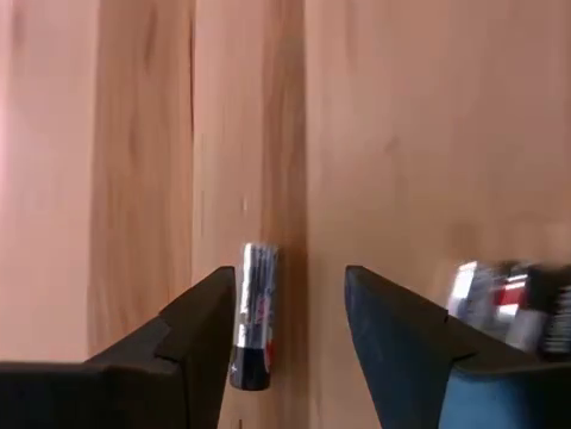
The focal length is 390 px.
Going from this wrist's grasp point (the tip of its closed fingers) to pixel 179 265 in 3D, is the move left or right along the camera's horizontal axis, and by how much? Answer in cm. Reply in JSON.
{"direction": "left", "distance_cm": 4.3}

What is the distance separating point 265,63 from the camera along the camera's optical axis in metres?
0.143

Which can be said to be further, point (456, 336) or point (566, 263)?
point (566, 263)

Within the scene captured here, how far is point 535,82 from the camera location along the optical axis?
0.132 m

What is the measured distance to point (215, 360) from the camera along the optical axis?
0.078m

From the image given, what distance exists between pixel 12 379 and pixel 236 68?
0.432ft

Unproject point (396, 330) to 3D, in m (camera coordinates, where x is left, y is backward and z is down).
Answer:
(-0.022, -0.077, 0.023)

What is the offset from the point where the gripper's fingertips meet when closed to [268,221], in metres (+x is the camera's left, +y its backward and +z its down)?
(0.009, -0.029, -0.018)

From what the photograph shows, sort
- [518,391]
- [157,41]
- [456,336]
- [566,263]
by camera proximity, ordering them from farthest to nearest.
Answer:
[157,41], [566,263], [456,336], [518,391]

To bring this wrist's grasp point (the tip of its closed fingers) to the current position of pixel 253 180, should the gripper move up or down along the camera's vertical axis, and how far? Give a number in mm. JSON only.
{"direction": "up", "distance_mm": 32}

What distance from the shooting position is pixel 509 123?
13.2cm

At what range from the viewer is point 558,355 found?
0.378 ft

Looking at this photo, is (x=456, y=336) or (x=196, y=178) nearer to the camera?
(x=456, y=336)

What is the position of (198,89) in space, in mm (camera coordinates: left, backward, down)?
(34, -146, -48)

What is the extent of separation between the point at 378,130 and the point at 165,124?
7.9cm

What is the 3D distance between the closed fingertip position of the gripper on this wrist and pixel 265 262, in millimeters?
24

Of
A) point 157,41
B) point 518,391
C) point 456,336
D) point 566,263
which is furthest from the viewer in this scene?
point 157,41

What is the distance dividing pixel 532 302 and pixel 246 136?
0.106 metres

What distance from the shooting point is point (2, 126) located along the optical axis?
155 millimetres

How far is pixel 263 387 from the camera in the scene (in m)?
0.129

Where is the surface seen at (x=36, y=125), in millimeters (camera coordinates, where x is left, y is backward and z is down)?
(104, -153, -37)

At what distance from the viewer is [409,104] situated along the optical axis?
0.136 metres

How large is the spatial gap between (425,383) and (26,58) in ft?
0.612

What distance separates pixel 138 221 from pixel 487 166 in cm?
12.5

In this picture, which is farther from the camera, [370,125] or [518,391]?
[370,125]

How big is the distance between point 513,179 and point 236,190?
9.3 cm

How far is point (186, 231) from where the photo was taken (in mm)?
142
